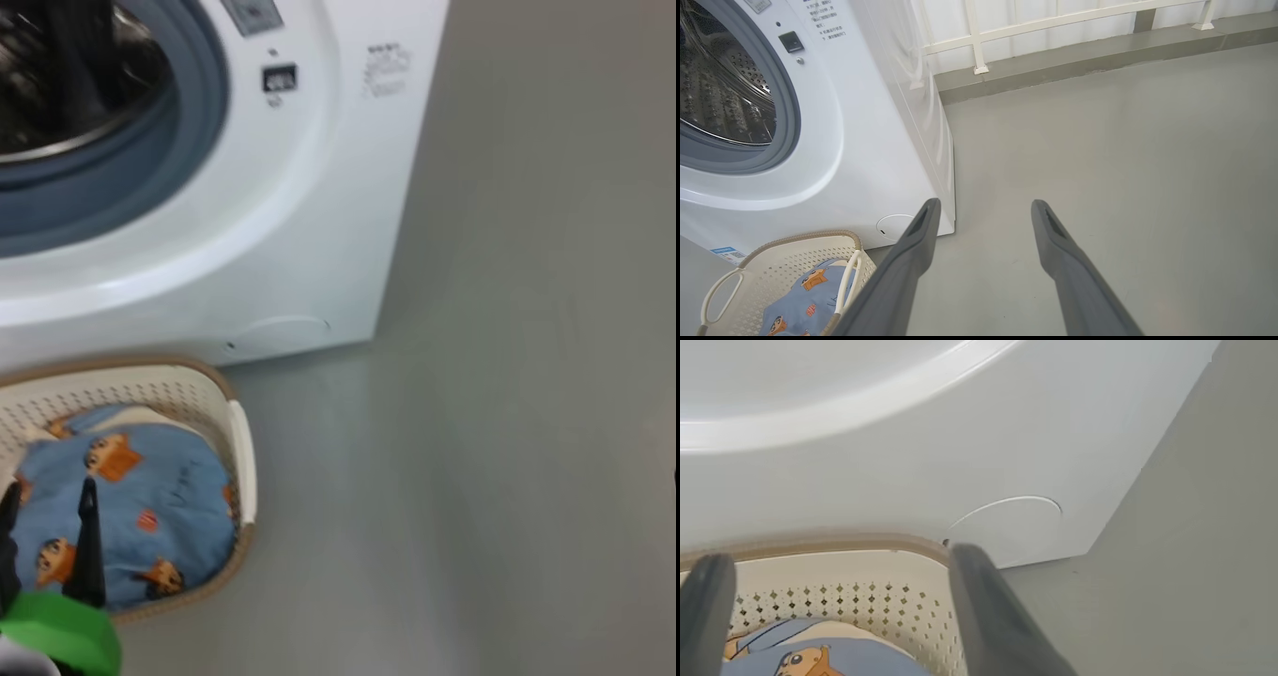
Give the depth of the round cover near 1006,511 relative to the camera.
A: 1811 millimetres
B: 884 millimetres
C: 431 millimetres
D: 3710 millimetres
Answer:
C: 431 millimetres
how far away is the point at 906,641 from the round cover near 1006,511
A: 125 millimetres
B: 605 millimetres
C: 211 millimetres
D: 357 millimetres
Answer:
A: 125 millimetres
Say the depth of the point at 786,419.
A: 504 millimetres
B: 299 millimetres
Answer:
B: 299 millimetres
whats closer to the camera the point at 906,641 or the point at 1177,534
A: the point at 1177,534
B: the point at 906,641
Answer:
B: the point at 906,641
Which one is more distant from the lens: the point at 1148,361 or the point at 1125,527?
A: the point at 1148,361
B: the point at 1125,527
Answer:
B: the point at 1125,527
